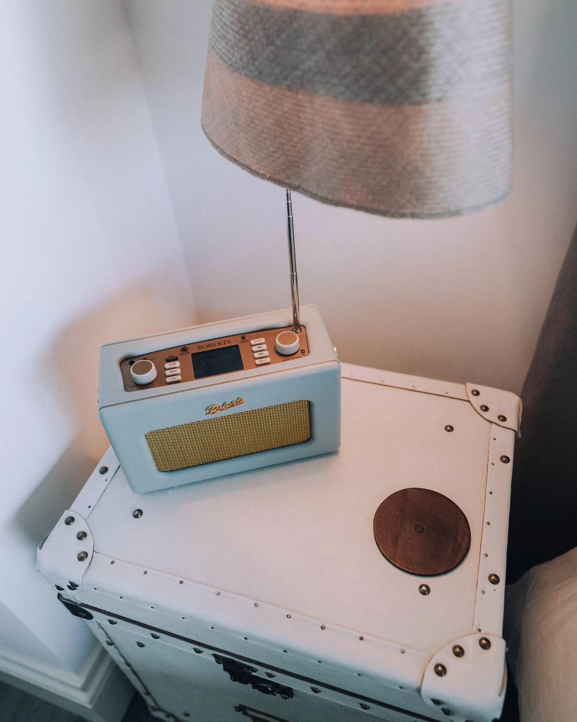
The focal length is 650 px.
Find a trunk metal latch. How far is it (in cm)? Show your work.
Position in the image: (252, 678)
Edges: (213, 656), (293, 696)
Apparent size = sqrt((293 - 213)^2 + (696 - 656)^2) = 89 px
Actual size: about 9.6 cm
Depth = focal length * actual size / apparent size = 650 * 9.6 / 89 = 70.1 cm
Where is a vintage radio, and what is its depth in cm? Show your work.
Position in the image: (222, 395)
Edges: (105, 429), (337, 360)
Apparent size = sqrt((337 - 105)^2 + (429 - 360)^2) = 242 px
Actual size: about 24.6 cm
Depth = focal length * actual size / apparent size = 650 * 24.6 / 242 = 66.1 cm
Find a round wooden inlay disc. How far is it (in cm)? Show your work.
Position in the image: (422, 532)
Edges: (376, 511), (466, 552)
Apparent size = sqrt((466 - 376)^2 + (552 - 511)^2) = 99 px
Actual size: about 9.9 cm
Depth = focal length * actual size / apparent size = 650 * 9.9 / 99 = 65.0 cm
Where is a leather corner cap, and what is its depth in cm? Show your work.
Position in the image: (496, 406)
Edges: (466, 387), (520, 421)
Apparent size = sqrt((520 - 466)^2 + (421 - 387)^2) = 64 px
Actual size: about 7.3 cm
Depth = focal length * actual size / apparent size = 650 * 7.3 / 64 = 74.1 cm
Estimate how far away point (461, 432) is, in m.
0.74
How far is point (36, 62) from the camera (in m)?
0.62
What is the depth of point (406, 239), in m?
0.80
